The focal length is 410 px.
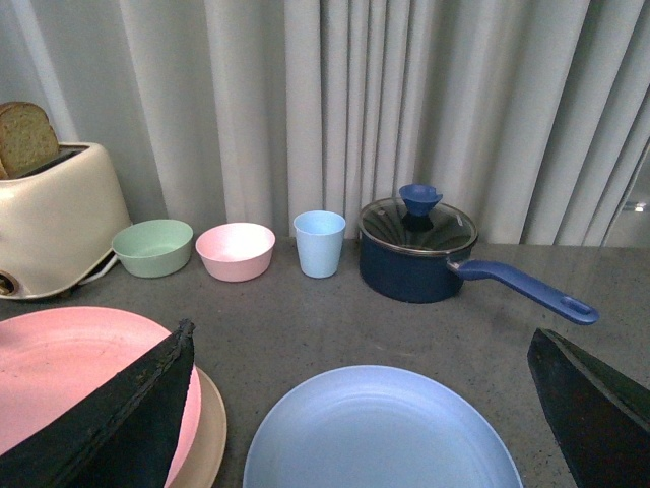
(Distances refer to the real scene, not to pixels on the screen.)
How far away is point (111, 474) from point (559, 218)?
776 millimetres

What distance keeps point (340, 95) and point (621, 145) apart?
439 millimetres

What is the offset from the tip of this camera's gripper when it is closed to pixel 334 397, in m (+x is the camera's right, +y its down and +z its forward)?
(0.001, 0.125, 0.301)

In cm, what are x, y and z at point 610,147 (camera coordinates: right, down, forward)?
(44.1, -15.6, 61.8)

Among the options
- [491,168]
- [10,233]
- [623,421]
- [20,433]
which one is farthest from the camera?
[491,168]

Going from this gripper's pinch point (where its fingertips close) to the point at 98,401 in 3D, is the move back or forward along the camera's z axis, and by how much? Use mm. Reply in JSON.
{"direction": "back", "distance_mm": 29}

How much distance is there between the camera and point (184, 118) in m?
0.640

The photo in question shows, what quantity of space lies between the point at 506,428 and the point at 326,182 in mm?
434

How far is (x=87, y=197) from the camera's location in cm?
58.0

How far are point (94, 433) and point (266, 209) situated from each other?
2.138 feet

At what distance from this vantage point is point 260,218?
0.703 m

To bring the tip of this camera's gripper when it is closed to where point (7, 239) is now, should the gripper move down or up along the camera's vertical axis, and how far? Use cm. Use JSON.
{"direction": "up", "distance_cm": 3.4}

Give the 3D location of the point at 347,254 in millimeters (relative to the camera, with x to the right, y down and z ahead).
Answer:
(37, 9, 663)

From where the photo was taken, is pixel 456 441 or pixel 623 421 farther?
pixel 456 441

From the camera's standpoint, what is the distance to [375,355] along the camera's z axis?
47.4 cm

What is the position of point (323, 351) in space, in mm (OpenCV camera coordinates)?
(-2, 120, 477)

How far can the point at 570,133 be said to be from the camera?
2.024ft

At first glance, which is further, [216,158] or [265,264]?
[216,158]

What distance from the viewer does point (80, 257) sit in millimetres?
564

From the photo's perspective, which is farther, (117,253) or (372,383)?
(117,253)

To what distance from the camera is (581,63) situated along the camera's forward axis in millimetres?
575

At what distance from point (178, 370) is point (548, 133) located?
0.673 meters

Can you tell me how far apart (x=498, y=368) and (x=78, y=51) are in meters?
0.718

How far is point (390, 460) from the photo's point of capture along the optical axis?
35.7cm

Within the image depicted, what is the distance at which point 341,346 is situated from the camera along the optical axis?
1.594 feet

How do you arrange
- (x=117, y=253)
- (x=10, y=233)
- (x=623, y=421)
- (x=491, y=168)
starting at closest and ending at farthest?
(x=623, y=421), (x=10, y=233), (x=117, y=253), (x=491, y=168)

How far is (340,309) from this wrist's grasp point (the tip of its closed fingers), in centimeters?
44.8
